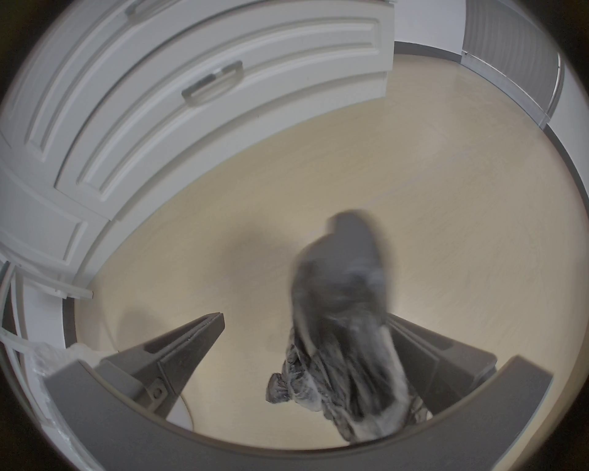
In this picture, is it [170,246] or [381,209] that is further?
[170,246]

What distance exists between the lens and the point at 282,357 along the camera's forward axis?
0.567 feet

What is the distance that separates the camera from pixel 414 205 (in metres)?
0.20

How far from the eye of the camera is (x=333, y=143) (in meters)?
0.28

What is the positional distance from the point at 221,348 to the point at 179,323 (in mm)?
100

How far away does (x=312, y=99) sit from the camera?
0.27m

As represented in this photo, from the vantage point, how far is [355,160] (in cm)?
25.5

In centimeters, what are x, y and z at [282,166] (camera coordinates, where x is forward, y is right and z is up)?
(28.2, -2.3, 13.0)

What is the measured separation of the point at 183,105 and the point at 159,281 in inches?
12.94

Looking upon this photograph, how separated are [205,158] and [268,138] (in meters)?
0.15

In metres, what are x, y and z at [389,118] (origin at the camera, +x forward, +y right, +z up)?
(0.284, 0.219, 0.272)

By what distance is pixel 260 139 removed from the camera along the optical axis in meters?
0.32

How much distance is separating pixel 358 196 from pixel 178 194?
397 mm

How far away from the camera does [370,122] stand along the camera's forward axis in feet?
0.94

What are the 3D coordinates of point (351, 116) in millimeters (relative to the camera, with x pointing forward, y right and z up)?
(304, 131, 278)

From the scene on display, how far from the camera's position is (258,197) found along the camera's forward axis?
0.27 meters

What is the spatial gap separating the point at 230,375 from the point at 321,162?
0.37 meters

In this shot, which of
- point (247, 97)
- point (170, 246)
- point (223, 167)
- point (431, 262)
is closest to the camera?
point (431, 262)

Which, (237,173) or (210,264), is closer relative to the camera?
(210,264)

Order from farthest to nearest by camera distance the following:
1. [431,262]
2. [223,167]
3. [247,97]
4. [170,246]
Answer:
[223,167], [170,246], [247,97], [431,262]

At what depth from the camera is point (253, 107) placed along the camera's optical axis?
0.790 ft

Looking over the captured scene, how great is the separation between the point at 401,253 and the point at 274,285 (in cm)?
17.5

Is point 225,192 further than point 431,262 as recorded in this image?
Yes
